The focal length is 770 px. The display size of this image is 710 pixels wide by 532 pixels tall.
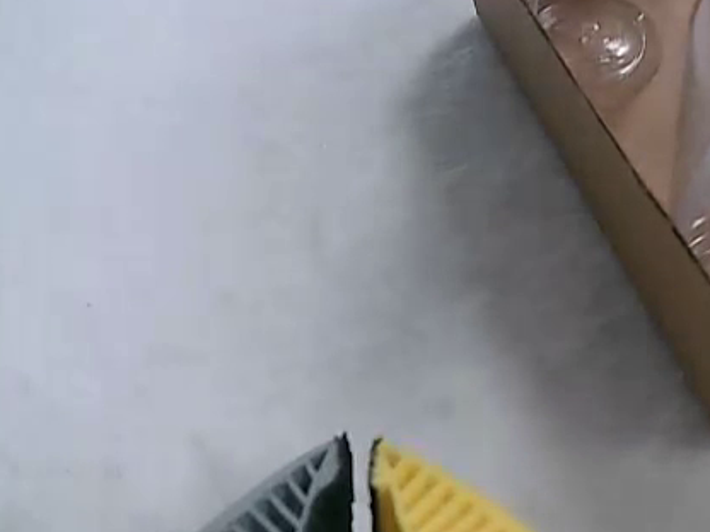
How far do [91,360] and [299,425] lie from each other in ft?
0.218

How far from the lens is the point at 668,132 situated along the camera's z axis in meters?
0.212

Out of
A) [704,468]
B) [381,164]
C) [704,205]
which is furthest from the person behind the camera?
[381,164]

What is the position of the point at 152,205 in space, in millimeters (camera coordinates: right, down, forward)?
(-62, -18, 243)

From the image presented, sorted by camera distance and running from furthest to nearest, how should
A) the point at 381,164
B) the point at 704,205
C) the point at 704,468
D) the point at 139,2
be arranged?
the point at 139,2, the point at 381,164, the point at 704,205, the point at 704,468

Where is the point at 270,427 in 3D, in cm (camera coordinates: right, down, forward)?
(-2.2, 4.2, 19.7)

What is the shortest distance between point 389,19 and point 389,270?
0.305ft

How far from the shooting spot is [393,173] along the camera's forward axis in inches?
8.86

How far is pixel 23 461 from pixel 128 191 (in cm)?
8.7

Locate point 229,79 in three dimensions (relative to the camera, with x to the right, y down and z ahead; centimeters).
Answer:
(-4.1, -6.1, 26.1)

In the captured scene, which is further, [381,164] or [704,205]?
[381,164]

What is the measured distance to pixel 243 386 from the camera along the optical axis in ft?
0.669

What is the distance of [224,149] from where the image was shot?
24.6 centimetres

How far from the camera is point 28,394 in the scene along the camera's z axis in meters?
0.221

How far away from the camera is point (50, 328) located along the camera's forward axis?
0.230 m

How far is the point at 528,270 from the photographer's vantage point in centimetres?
20.1

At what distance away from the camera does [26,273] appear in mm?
243

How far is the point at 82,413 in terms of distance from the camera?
0.213 m

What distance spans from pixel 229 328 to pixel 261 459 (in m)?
0.039

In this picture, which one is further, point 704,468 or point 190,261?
point 190,261

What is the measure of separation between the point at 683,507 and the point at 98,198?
192mm

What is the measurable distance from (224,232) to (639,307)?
0.119 meters
